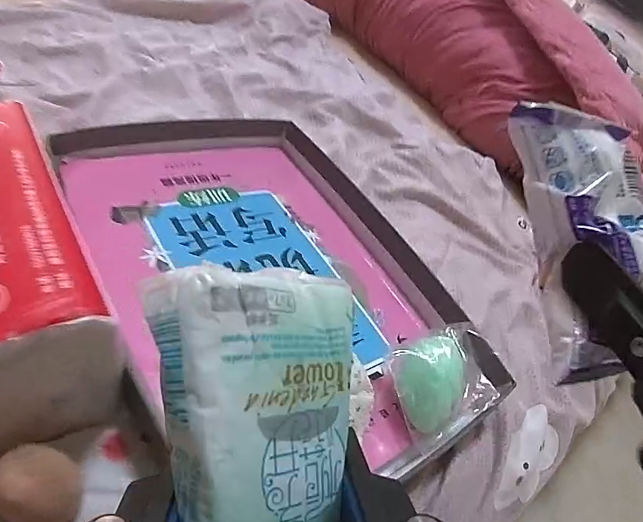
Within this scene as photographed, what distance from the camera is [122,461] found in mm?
187

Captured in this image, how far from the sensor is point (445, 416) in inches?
9.98

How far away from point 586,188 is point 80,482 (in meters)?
0.22

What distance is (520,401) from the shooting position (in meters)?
0.33

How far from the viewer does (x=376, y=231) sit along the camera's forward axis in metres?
0.37

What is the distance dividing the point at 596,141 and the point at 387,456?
19.8 centimetres

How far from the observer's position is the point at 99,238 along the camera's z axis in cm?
26.8

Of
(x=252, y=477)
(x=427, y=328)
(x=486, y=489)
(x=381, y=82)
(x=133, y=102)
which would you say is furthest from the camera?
(x=381, y=82)

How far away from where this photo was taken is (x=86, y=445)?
0.18m

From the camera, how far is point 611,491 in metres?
0.97

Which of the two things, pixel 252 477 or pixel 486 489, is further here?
pixel 486 489

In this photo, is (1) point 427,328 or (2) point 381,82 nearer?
(1) point 427,328

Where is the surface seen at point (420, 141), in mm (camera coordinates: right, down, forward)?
(122, -147, 538)

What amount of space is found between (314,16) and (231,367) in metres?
0.82

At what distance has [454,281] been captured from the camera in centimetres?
38.4

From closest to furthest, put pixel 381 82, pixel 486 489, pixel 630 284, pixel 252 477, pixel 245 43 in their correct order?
pixel 252 477, pixel 630 284, pixel 486 489, pixel 245 43, pixel 381 82

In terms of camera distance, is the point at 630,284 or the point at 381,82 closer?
the point at 630,284

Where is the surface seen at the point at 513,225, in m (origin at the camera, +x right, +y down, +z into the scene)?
(0.228, -0.047, 0.509)

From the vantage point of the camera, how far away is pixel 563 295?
0.411 ft

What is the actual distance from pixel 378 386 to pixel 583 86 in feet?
1.72

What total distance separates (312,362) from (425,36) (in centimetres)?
75.8

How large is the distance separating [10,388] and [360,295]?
0.800 feet

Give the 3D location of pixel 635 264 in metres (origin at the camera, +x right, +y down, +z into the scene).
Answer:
(0.097, -0.002, 0.118)
